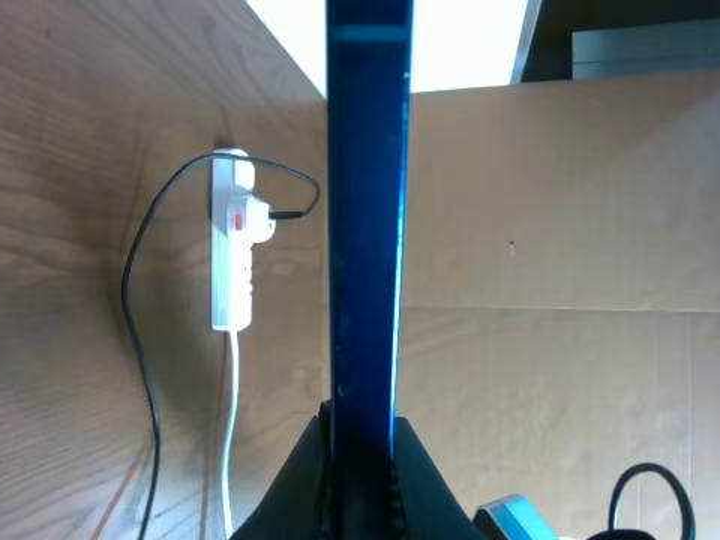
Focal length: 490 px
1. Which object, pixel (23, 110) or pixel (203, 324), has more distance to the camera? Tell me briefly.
Probably pixel (203, 324).
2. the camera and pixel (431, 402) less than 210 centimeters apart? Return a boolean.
True
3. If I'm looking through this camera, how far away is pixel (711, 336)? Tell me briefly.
79.8 centimeters.
